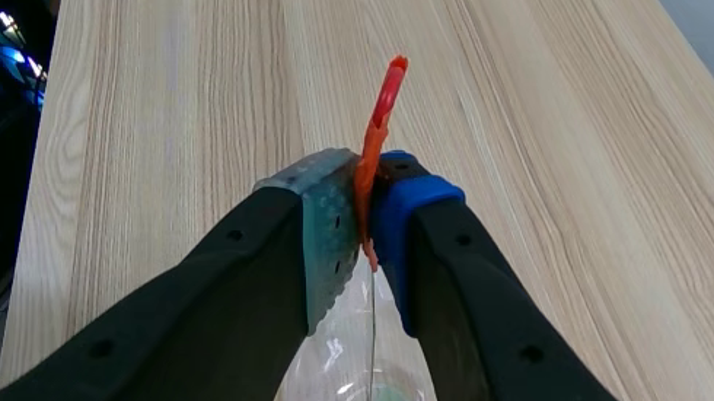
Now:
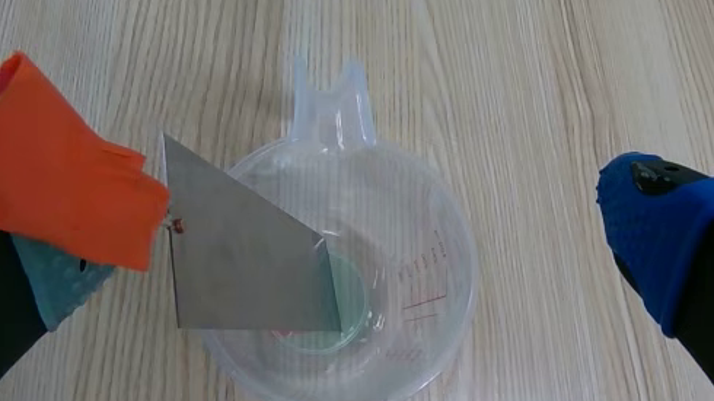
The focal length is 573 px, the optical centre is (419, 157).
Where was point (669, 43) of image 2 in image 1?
[610, 160]
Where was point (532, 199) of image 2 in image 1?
hidden
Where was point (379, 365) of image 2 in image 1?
out of view
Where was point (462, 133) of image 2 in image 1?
hidden
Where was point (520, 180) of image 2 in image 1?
hidden
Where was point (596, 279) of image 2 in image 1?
[591, 363]
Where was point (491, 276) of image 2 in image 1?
hidden
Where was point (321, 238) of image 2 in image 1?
[371, 376]
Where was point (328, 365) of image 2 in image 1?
out of view
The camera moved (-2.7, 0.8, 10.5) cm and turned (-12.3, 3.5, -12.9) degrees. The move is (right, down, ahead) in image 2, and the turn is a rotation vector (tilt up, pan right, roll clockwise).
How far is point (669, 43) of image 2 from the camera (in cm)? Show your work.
Same point in image 1: (610, 160)
Lens distortion: small
Without the rotation = (610, 160) rotated by (12.3, -3.5, 12.9) degrees = (583, 76)
Disparity in x = 583 - 669 = -86 px
Pixels from centre = 583 - 419 = 164 px
Depth = (focal length * move right - pixels from centre * move ahead) / disparity = (573 * (-2.7) - 164 * 10.5) / (-86) = (-1547.1 - 1722) / (-86) = -3269.1 / (-86) = 38.0 cm
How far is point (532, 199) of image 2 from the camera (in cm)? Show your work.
Same point in image 1: hidden, so can't triangulate
Depth by eye ~ 30.7 cm
